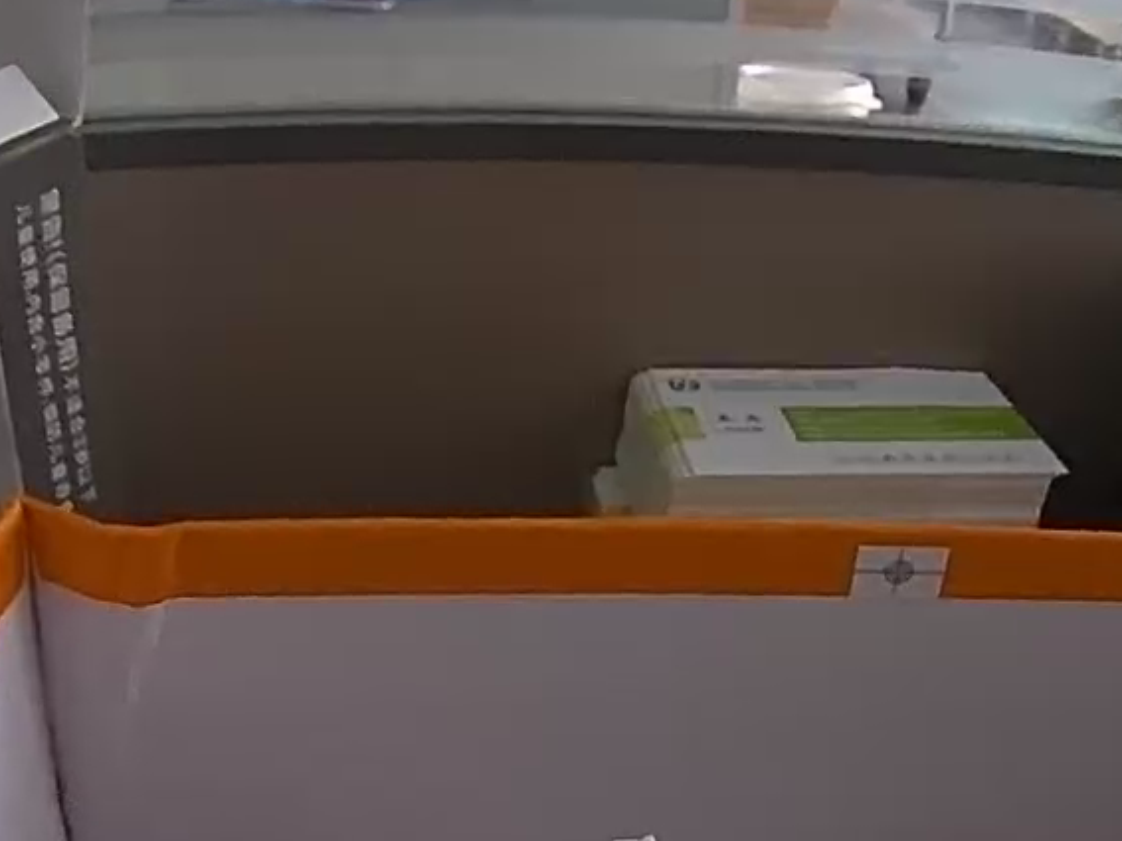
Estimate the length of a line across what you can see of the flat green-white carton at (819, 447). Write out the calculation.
True span ≈ 10.2 cm
Edges: (616, 447), (1047, 447)
Span in pixels = 1047 - 616 = 431 px
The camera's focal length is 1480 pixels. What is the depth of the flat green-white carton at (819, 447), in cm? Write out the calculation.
Depth = focal length × true span / span in pixels = 1480 × 10.2 / 431 = 35.0 cm
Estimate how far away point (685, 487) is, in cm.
32.0
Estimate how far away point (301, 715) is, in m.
0.230
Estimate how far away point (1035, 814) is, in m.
0.266
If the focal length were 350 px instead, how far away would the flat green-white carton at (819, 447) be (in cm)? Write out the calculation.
Depth = focal length × true span / span in pixels = 350 × 10.2 / 431 = 8.3 cm
